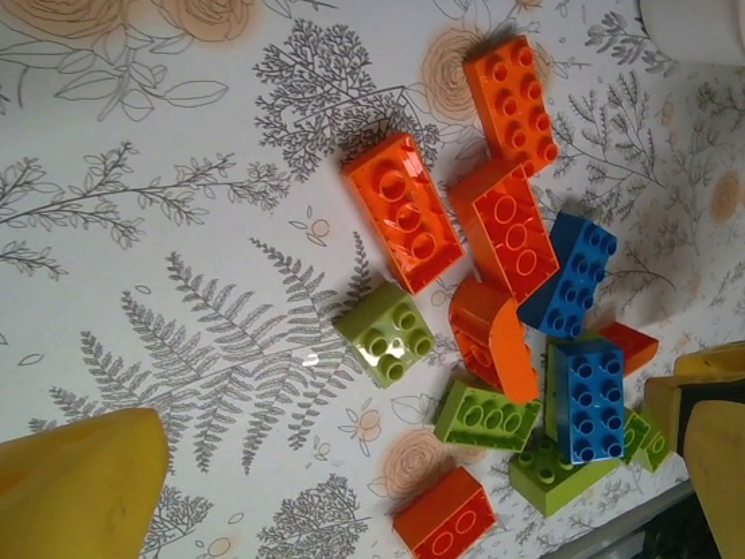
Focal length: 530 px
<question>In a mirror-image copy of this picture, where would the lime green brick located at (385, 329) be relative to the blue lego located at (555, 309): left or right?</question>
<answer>Right</answer>
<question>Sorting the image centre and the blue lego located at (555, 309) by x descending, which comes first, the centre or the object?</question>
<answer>The object</answer>
